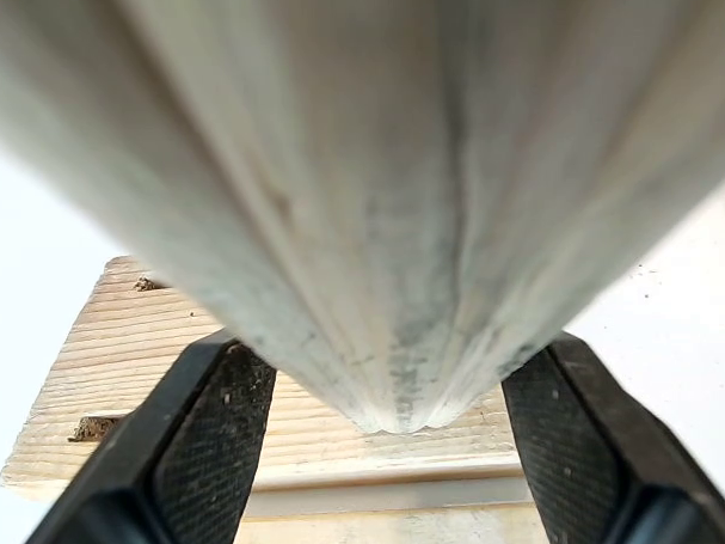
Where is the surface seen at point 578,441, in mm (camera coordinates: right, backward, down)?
(36, -58, 28)

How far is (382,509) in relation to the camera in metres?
0.138

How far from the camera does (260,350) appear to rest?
0.249ft

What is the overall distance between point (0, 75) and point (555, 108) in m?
0.086

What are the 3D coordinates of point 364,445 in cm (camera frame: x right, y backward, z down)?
(0.1, -13.8, 6.8)

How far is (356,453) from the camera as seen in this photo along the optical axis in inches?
5.42

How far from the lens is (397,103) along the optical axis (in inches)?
1.74

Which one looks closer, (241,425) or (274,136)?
(274,136)

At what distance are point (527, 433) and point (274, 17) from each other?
8.3cm

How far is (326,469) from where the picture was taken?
0.138 metres

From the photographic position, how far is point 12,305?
10.56 inches

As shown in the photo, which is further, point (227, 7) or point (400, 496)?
point (400, 496)

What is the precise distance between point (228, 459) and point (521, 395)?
2.41 inches

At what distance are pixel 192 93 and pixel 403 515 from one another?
0.151m

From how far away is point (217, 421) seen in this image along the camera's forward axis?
0.066 m

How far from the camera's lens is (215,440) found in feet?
0.213

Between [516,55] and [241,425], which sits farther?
[241,425]
